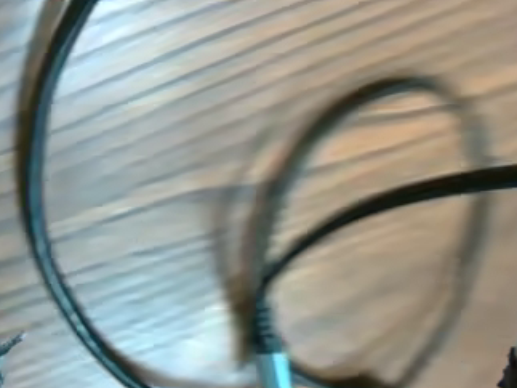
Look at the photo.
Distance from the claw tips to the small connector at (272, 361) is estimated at 4.0 in.
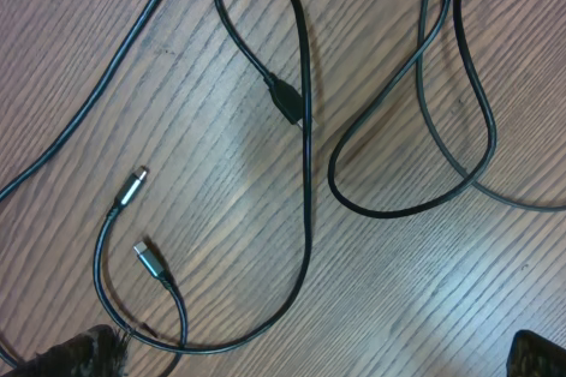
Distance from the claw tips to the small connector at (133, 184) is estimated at 8.9 in.
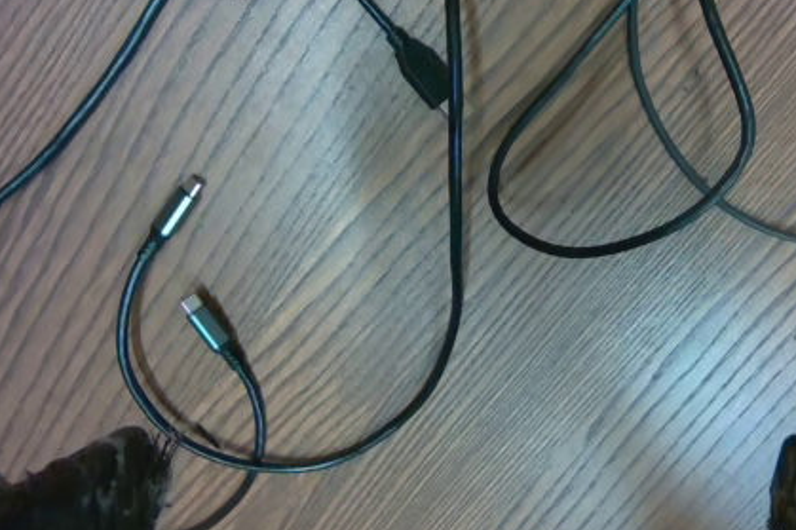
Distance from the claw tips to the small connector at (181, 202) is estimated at 8.9 in.
